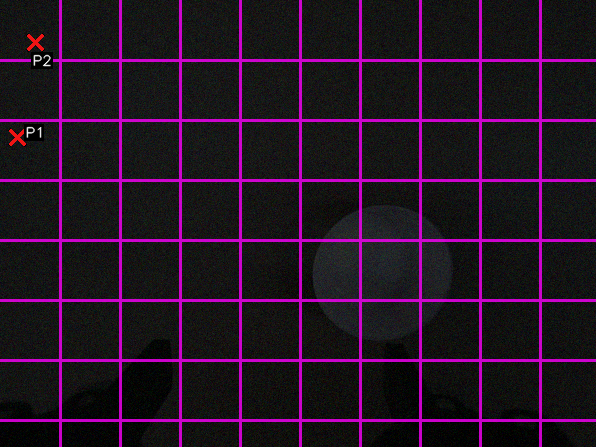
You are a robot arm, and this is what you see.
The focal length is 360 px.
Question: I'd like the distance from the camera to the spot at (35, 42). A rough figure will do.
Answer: Around 313 millimetres.

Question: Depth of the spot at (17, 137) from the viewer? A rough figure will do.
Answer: Around 326 millimetres.

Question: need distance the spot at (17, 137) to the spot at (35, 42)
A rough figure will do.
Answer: Around 85 millimetres.

